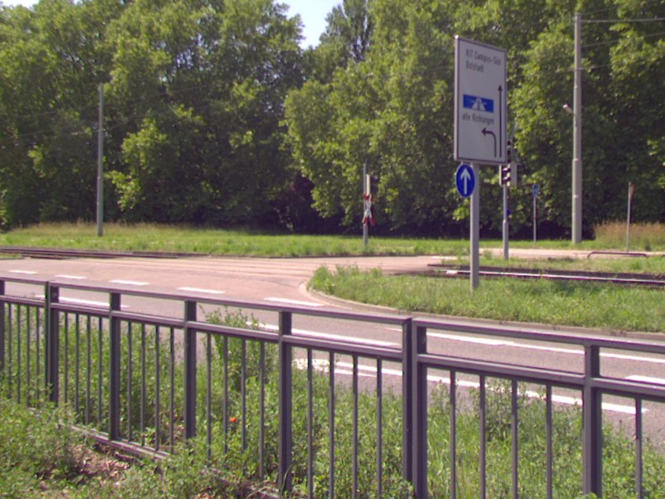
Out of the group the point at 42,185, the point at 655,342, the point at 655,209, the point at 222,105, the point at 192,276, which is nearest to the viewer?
the point at 655,342

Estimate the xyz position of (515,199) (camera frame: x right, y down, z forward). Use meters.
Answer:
(10.38, -2.75, 44.22)

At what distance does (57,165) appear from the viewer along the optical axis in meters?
65.3

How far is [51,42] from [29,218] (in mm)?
15069

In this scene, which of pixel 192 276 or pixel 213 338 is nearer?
pixel 213 338

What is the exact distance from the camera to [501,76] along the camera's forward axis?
14227 millimetres

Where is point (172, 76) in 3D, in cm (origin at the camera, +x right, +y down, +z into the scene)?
(-1387, -1459, 6788)

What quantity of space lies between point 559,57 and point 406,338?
109ft

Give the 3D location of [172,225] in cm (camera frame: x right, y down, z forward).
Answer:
(-1315, -201, 6496)

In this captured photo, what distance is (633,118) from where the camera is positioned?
142 feet

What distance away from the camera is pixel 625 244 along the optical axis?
1340 inches

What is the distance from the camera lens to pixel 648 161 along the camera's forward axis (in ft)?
133

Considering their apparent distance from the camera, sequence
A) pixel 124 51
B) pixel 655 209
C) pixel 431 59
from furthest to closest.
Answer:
pixel 124 51
pixel 431 59
pixel 655 209

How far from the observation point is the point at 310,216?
67.5m

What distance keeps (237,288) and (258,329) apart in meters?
7.13

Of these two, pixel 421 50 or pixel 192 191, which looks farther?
pixel 192 191

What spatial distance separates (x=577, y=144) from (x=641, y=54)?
716 cm

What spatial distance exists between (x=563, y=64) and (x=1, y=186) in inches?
1912

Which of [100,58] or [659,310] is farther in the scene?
[100,58]

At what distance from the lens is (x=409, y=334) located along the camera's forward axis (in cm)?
1133

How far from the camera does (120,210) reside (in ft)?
206

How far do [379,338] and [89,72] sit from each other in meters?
65.9

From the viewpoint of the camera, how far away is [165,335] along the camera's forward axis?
423 inches
